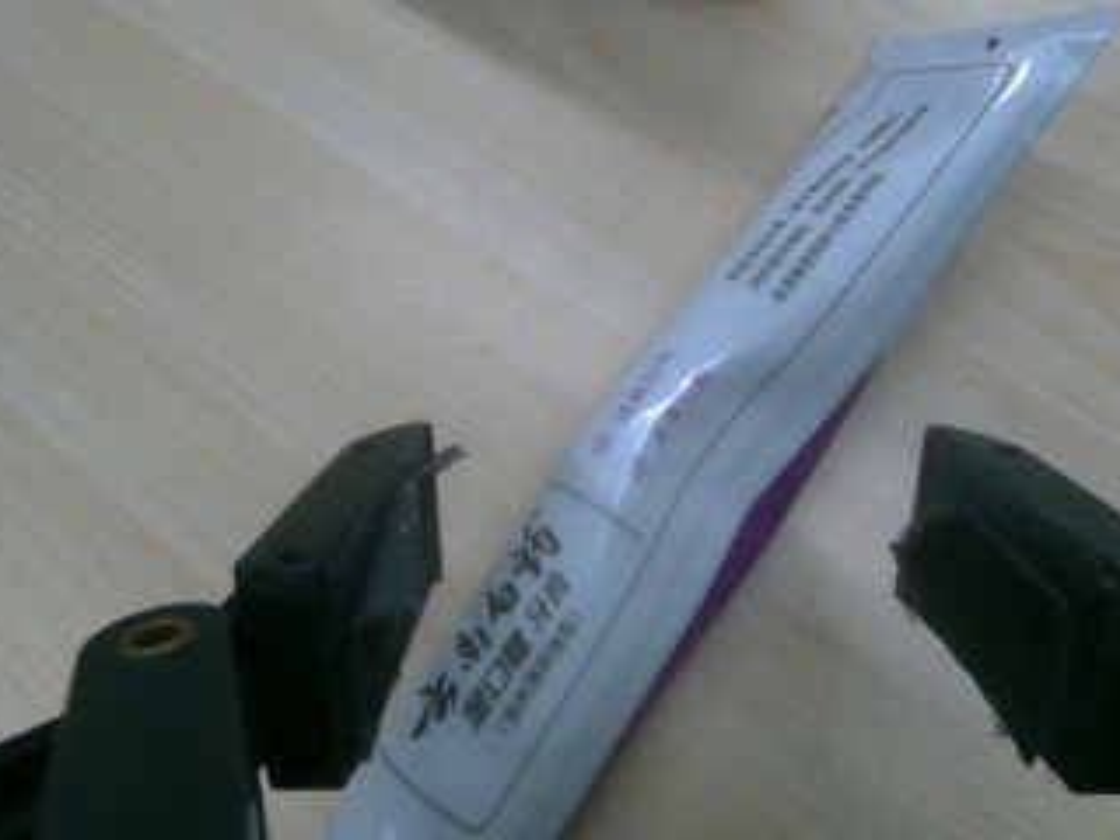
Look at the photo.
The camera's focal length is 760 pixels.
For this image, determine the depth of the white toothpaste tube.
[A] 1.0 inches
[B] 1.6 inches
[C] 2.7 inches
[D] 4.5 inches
[D] 4.5 inches
